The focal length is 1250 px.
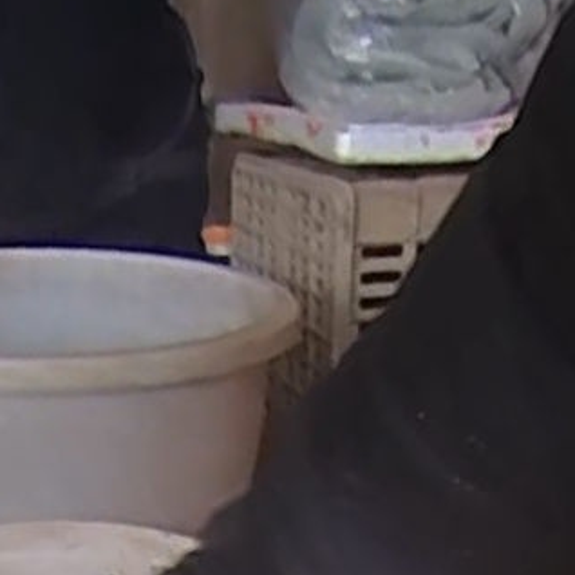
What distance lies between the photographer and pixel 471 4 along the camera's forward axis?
1381 mm

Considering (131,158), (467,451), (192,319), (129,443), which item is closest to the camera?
(467,451)

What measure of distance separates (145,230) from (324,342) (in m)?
0.290

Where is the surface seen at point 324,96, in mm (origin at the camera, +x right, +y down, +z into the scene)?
(38, -209, 1414)

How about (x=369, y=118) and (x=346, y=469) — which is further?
(x=369, y=118)

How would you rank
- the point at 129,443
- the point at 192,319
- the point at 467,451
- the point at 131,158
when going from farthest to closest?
1. the point at 131,158
2. the point at 192,319
3. the point at 129,443
4. the point at 467,451

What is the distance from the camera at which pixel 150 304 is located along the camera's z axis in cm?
128.3

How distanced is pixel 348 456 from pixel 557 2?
1180mm

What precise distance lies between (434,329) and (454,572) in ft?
0.197

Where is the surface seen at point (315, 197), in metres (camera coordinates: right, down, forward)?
(0.029, -0.096, 1.381)

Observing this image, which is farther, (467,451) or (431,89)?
(431,89)

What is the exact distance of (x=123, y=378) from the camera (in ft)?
2.992

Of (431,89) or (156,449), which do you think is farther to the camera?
(431,89)

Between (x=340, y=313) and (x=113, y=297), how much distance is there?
0.793 feet

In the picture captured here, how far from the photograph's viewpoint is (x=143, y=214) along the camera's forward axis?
1.540m

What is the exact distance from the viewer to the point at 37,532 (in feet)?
2.945

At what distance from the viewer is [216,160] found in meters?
1.629

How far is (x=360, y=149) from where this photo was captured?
129.6 centimetres

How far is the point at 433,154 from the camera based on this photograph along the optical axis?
131.8 cm

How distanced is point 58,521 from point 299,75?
688 mm

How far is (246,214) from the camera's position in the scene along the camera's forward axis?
1.591 metres

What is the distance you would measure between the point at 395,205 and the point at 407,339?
1.040 meters

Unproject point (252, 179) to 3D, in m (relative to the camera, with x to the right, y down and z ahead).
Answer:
(-0.044, -0.131, 1.548)
